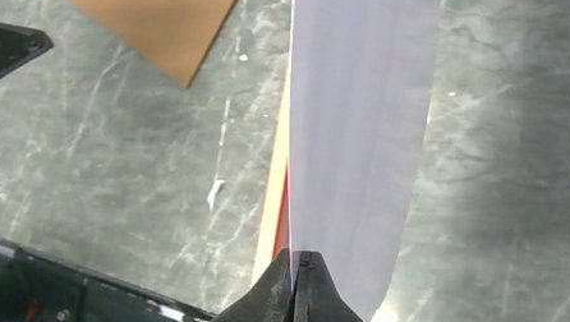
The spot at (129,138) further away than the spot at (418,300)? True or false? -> true
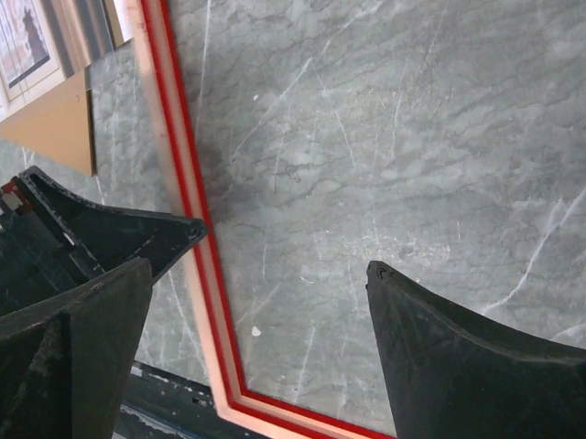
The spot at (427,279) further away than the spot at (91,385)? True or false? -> true
